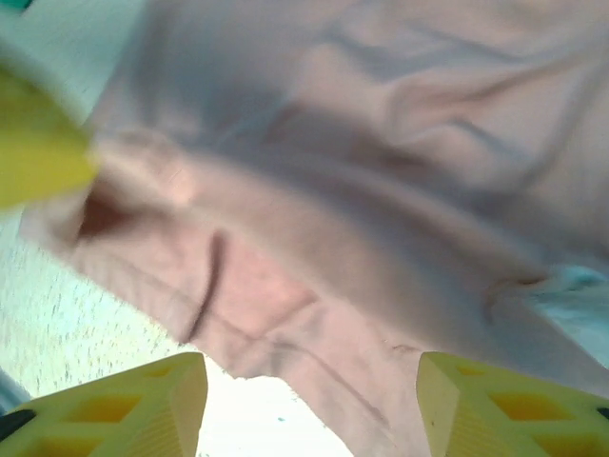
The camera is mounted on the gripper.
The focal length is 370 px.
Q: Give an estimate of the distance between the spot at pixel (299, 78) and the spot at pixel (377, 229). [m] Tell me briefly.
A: Approximately 0.139 m.
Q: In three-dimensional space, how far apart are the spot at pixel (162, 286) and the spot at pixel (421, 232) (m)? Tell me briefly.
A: About 0.188 m apart.
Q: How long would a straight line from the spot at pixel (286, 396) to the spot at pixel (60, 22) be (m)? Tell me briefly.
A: About 0.453 m apart.
